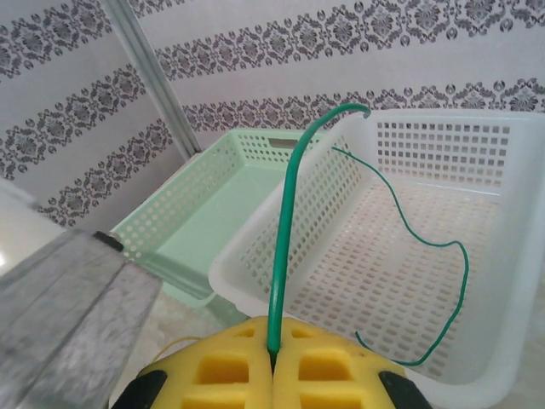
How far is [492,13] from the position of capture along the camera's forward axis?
1.331ft

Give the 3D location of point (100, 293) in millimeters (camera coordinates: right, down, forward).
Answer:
(-33, 16, 64)

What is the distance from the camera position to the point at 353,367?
0.07m

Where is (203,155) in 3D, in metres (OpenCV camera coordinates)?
(-0.128, -0.096, 0.614)

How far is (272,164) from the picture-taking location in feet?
2.11

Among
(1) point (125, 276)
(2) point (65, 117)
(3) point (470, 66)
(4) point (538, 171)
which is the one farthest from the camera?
(2) point (65, 117)

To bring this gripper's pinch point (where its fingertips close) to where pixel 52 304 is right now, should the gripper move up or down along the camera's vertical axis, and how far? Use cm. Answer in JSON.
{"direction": "up", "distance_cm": 1.9}

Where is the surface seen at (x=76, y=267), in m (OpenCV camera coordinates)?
(-0.038, 0.012, 0.064)

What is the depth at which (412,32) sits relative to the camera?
0.46m

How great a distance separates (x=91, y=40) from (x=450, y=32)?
2.086 ft

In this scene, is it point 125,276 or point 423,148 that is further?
point 423,148

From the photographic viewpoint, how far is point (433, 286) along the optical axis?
35.9 centimetres

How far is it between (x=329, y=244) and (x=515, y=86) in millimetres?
326

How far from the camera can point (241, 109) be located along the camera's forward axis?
0.71m

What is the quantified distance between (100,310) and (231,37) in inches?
25.34

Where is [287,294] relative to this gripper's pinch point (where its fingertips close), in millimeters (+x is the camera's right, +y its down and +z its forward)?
(17, 70, 315)

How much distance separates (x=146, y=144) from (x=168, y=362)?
0.79 metres

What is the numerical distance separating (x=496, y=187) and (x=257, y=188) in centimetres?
36.8

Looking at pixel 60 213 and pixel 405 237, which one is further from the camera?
pixel 60 213

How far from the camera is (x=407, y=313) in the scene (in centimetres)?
34.6

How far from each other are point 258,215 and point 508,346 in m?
0.25

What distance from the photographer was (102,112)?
0.69 meters

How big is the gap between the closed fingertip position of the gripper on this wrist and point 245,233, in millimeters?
277

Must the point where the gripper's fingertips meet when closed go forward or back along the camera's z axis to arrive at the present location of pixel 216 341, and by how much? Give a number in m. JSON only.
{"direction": "back", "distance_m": 0.017}

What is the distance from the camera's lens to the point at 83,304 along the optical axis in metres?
0.06

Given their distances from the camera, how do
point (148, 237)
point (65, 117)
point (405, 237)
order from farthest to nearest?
point (65, 117), point (148, 237), point (405, 237)
